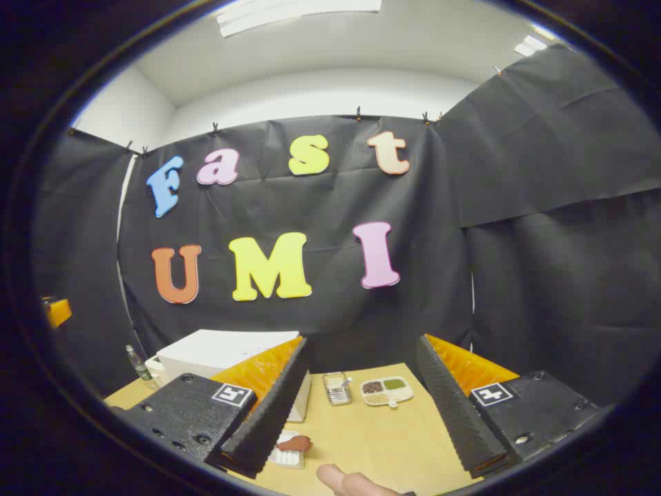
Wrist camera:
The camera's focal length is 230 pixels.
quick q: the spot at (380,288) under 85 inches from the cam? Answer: Yep
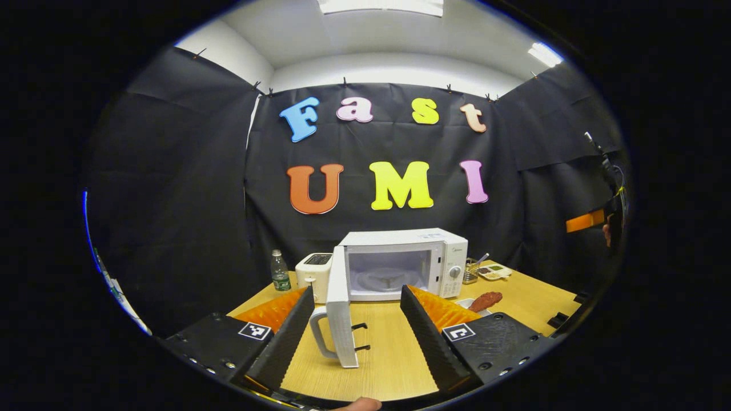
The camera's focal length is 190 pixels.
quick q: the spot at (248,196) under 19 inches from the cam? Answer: Nope
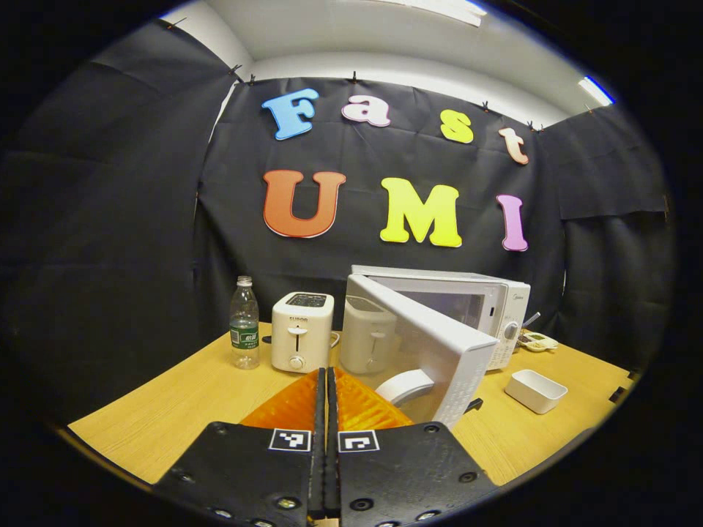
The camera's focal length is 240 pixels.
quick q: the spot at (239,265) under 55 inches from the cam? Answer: Yep
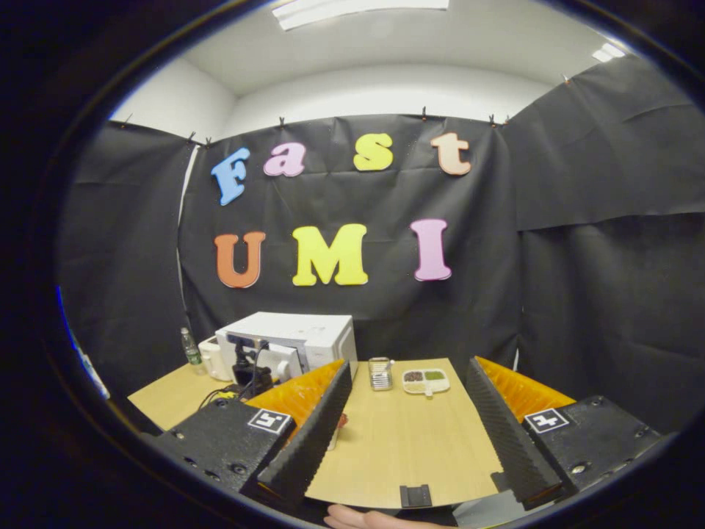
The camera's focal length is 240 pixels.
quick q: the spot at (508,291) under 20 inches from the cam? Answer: Nope
